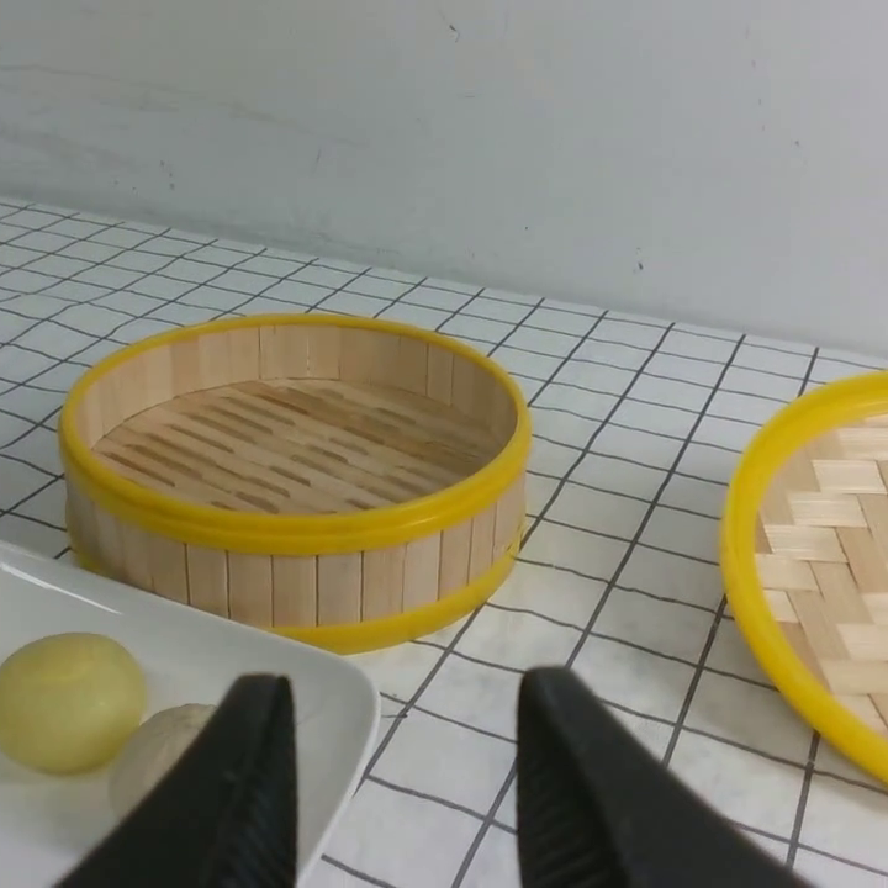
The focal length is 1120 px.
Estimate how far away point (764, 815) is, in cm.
39.8
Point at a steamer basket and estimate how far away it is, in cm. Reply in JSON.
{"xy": [295, 445], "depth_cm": 58.3}
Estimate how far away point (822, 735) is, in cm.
43.4
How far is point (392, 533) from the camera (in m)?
0.45
